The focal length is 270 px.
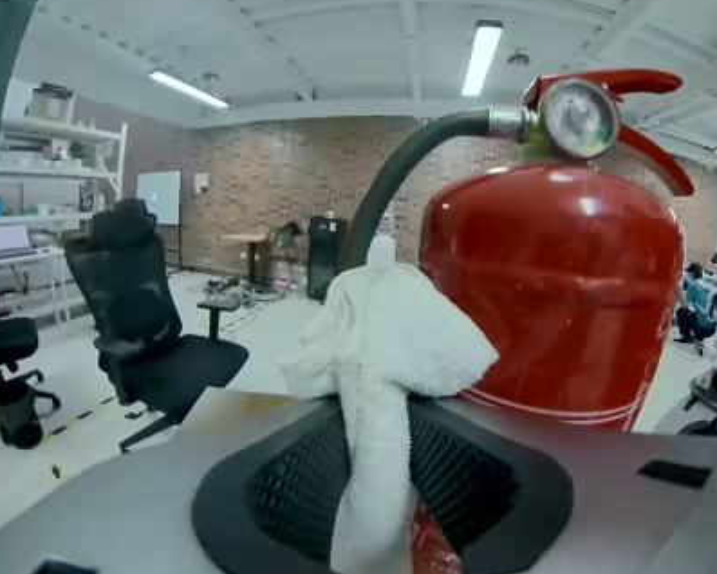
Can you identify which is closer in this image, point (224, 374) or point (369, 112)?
point (224, 374)

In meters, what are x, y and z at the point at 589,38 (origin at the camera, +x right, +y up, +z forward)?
(1.979, 2.071, 1.272)

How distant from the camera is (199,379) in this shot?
0.99m

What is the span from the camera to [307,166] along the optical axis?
11.237ft

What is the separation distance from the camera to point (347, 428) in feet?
0.32

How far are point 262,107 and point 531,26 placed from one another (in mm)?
3475

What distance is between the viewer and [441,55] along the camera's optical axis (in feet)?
6.82

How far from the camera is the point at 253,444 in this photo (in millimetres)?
69

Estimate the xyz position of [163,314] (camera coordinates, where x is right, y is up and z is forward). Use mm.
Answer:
(-981, -163, 1231)

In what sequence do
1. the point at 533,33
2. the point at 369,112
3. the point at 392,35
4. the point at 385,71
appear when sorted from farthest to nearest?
1. the point at 369,112
2. the point at 385,71
3. the point at 392,35
4. the point at 533,33

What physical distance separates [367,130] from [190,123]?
2.92 metres

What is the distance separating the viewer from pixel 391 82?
2756 millimetres

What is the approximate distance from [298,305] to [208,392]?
2.72 meters

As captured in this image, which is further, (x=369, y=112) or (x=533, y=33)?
(x=369, y=112)

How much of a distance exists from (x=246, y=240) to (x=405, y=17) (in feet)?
10.34

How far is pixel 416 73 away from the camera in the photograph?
7.619ft

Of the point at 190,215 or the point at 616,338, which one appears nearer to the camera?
the point at 616,338

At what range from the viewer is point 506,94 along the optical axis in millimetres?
2629

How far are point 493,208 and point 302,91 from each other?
3850mm

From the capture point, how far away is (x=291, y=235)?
11.297 feet

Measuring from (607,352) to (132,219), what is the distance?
1.60 metres

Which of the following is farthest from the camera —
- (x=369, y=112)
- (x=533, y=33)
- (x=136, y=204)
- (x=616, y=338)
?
(x=369, y=112)

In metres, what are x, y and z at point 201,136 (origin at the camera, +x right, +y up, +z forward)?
(-2.563, 2.341, 3.642)
